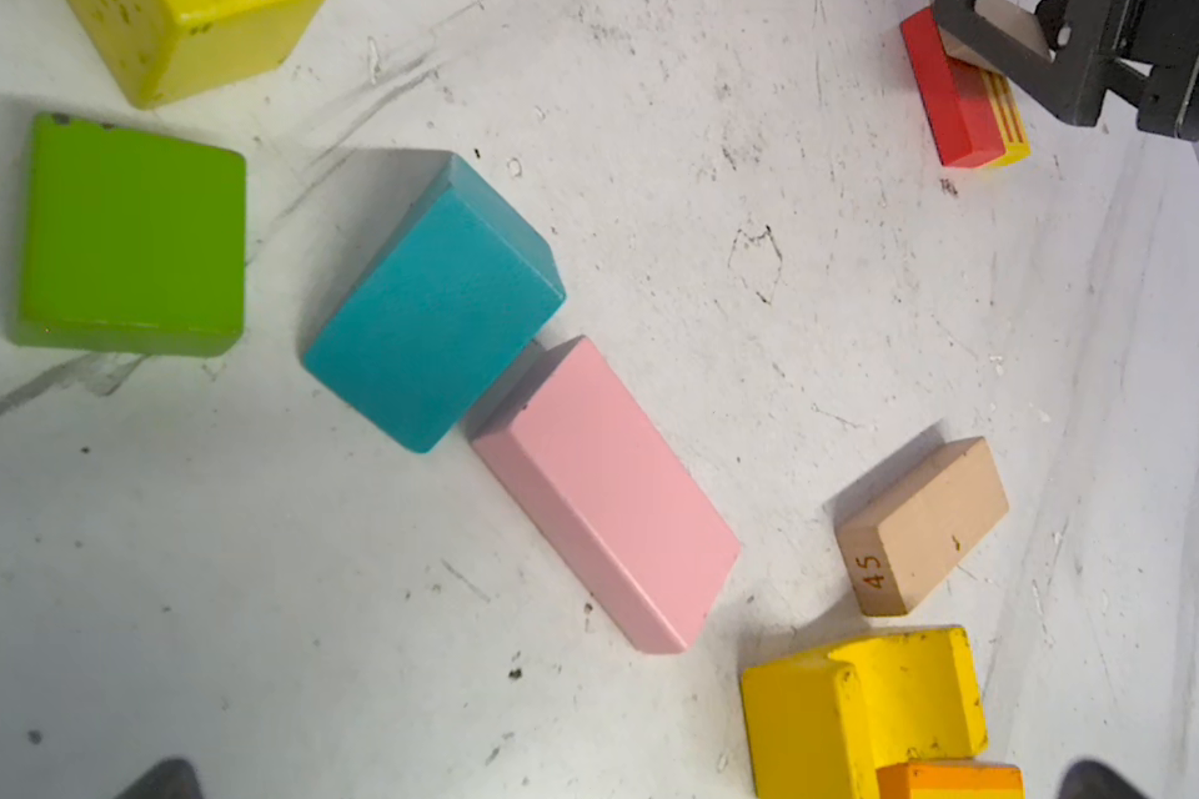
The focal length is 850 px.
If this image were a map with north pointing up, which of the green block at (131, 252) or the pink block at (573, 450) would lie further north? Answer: the green block
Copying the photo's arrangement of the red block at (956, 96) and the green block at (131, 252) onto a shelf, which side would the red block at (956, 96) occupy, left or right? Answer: right
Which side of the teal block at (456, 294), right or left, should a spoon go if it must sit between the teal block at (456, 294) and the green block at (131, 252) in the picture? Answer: left
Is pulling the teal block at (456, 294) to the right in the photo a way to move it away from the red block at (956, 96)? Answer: no
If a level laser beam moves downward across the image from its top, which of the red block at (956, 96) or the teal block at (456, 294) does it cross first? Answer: the red block
